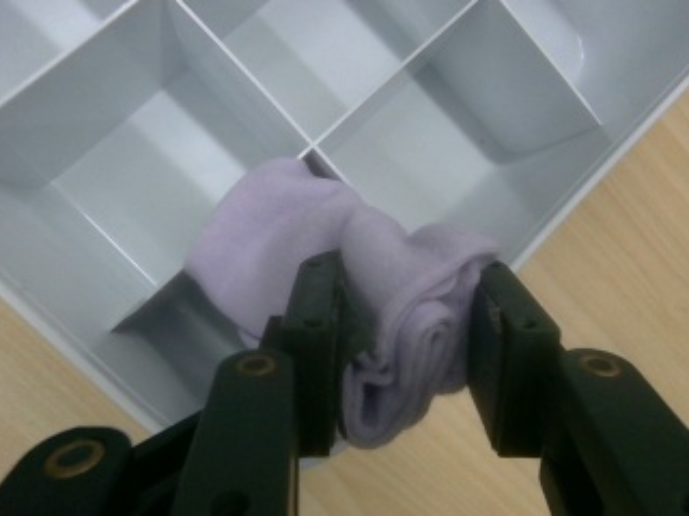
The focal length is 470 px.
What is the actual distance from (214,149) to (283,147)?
0.04 meters

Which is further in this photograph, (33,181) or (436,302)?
(33,181)

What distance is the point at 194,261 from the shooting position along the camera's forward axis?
11.3 cm

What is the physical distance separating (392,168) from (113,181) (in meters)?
0.11

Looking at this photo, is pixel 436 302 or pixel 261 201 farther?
pixel 261 201

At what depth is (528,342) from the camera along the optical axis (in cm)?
7.2

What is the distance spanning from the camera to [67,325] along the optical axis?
0.11 meters

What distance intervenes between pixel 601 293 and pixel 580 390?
0.595 feet

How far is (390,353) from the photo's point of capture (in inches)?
3.37

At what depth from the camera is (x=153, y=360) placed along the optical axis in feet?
0.45

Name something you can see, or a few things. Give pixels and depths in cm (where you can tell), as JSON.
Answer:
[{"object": "rolled purple sock", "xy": [352, 267]}, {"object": "white tray", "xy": [29, 267], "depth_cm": 11.6}]

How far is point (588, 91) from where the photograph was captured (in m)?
0.21

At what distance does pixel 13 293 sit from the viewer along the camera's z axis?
0.10 m

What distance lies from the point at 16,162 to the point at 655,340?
0.28m

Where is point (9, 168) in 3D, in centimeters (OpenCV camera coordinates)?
(-10.4, -2.8, 14.7)

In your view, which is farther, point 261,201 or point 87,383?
point 87,383

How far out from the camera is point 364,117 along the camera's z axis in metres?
0.18

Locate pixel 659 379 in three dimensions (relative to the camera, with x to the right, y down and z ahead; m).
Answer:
(0.155, 0.060, 0.224)
